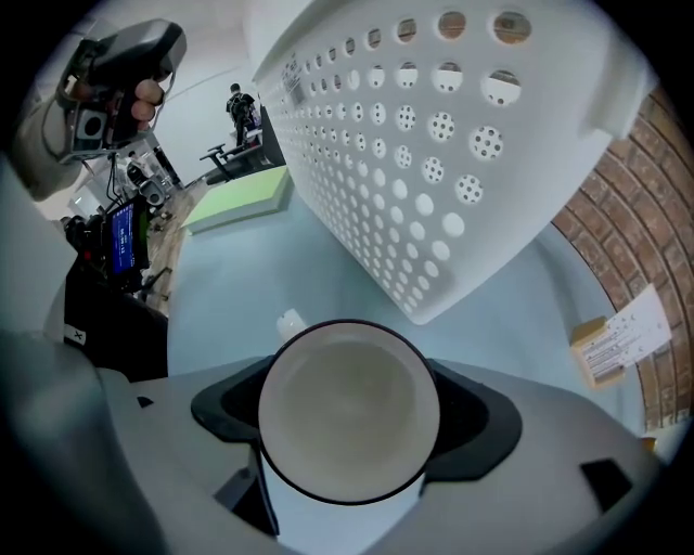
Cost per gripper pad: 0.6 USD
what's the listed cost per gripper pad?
0.6 USD
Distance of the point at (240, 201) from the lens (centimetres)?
25.1 cm
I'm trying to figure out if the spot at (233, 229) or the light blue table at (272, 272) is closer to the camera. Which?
The light blue table at (272, 272)
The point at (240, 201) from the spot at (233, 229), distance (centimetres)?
6.0 cm
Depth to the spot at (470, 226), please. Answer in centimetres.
5.0 cm
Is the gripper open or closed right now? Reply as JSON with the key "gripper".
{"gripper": "closed around an object"}
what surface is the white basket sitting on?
a light blue tabletop
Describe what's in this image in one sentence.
A fisheye wrist view shows a gripper with a round, pale cup-like object between its jaws, above a light blue table with a white perforated basket, a brick-patterned wall to the right and a person in the background.
